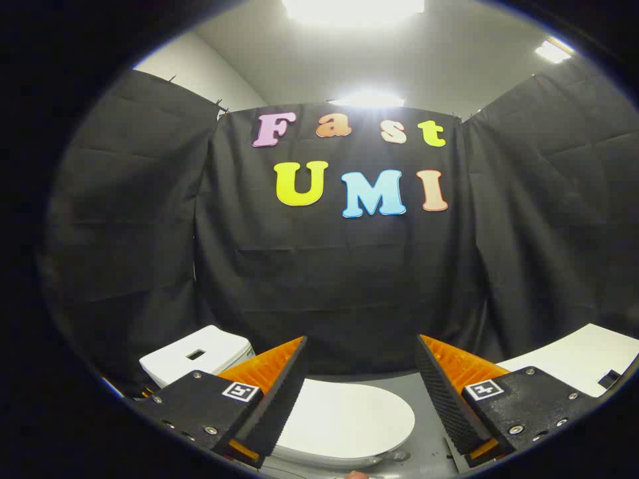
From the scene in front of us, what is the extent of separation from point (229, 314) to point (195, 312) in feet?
0.705

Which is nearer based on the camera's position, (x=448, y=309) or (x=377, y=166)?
(x=448, y=309)

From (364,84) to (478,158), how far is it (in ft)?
6.943

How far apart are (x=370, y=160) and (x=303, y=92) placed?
229.5 cm

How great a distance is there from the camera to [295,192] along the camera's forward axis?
4.122 feet

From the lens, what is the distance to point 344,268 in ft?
3.769

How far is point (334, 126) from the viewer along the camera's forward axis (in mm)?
1316

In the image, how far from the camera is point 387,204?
1178 mm

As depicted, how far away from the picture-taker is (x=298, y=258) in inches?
46.67

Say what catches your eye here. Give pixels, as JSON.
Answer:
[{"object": "closed toilet lid", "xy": [351, 423]}]

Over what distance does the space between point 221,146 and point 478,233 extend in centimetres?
170.3

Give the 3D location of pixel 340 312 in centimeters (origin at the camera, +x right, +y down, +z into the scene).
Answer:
(10.0, 44.8, 111.0)

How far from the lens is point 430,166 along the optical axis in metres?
1.168

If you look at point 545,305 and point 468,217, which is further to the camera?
point 468,217

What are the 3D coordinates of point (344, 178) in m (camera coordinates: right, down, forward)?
(0.135, -0.413, 1.239)

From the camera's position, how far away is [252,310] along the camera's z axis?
1154mm

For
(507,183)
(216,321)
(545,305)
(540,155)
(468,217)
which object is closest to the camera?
(545,305)

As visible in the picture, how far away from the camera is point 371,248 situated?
115.0 centimetres
